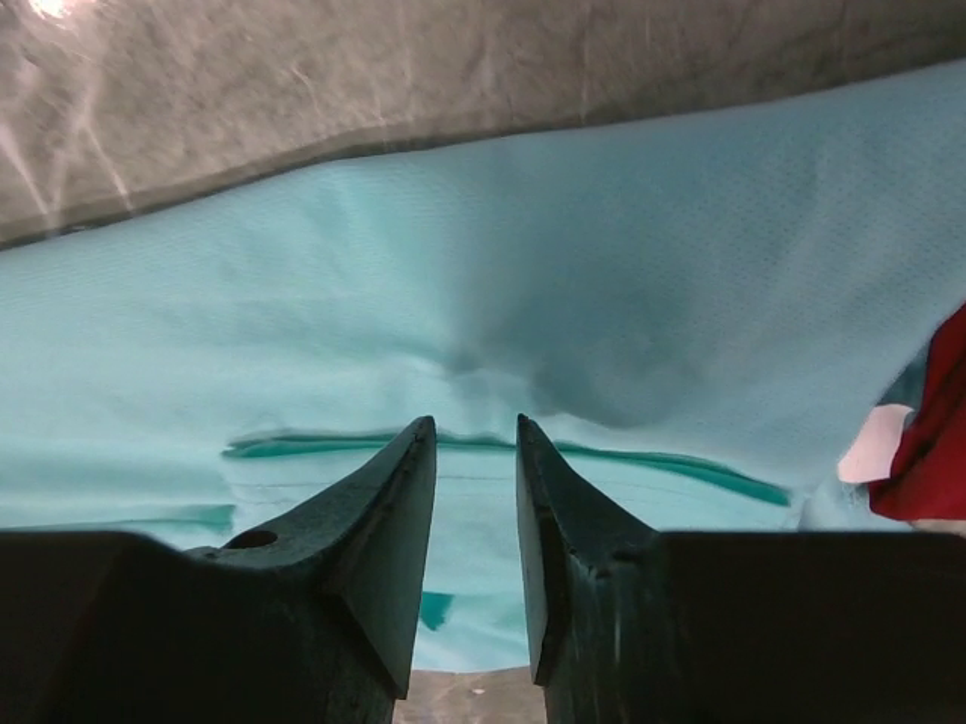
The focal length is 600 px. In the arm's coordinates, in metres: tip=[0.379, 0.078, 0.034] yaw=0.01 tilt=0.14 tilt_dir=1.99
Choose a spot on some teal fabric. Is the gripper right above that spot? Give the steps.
Teal fabric: at (692, 290)
Where the gripper would land: (479, 388)
Error right in the picture ≈ 0.048 m
Error up in the picture ≈ 0.037 m
Picture right, in the arm's axes = (cos(yaw), sin(yaw)) = (cos(0.01), sin(0.01)) = (1.000, 0.010)
Picture up, in the arm's axes = (-sin(yaw), cos(yaw)) = (-0.010, 1.000)
Move = error right * picture right + error up * picture up = 0.048 * (1.000, 0.010) + 0.037 * (-0.010, 1.000) = (0.048, 0.037) m
Goal = tip + move = (0.379, 0.078) + (0.048, 0.037) = (0.427, 0.115) m
Distance to move = sqrt(0.048^2 + 0.037^2) = 0.061 m
Lined up (within 0.02 m)? 0.061 >= 0.02, so no
